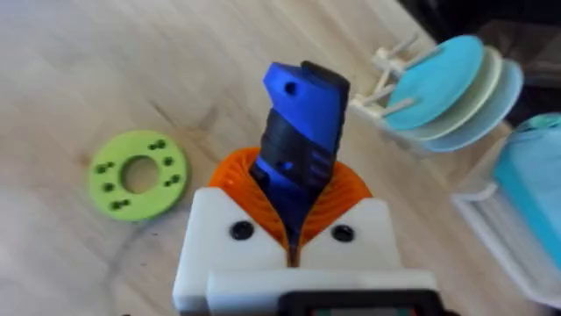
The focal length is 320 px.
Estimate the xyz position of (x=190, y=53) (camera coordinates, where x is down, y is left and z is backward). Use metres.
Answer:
(-0.113, 0.106, -0.362)

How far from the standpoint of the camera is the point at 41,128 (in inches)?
12.37

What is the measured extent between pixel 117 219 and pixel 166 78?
0.156 metres

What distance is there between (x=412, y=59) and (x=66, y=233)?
416 mm

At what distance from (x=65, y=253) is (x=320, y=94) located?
299 mm

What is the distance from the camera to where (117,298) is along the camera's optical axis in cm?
30.6

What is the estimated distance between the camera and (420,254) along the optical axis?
39.3cm

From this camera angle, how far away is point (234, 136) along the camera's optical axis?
35.8cm

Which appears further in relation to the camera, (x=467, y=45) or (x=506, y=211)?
(x=506, y=211)

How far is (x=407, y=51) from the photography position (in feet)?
1.404

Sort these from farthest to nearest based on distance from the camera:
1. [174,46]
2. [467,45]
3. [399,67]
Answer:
[399,67]
[174,46]
[467,45]

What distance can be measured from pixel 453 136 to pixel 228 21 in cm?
27.9

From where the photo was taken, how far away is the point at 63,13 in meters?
0.340

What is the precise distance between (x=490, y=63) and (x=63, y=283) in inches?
17.74

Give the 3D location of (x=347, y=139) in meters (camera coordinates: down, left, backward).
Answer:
(-0.018, -0.077, -0.390)

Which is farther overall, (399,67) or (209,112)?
(399,67)

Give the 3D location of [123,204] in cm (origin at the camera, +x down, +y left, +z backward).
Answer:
(4.9, 15.3, -30.4)

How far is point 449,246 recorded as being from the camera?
15.91 inches

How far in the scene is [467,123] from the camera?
310 mm

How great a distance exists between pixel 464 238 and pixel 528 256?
0.232 feet

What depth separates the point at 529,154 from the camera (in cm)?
33.3

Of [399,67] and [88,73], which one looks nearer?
[88,73]

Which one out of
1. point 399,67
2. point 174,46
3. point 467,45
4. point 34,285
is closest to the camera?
point 34,285
